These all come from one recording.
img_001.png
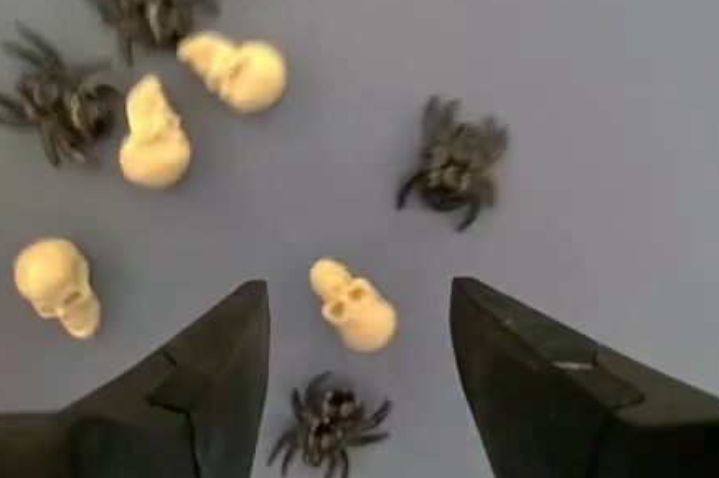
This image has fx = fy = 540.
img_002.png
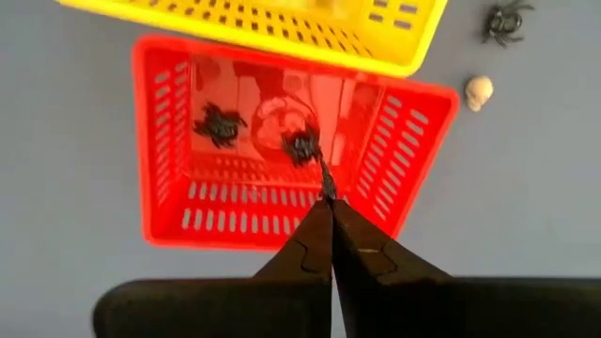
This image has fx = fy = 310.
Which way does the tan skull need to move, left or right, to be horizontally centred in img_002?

left

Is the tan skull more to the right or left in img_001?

left

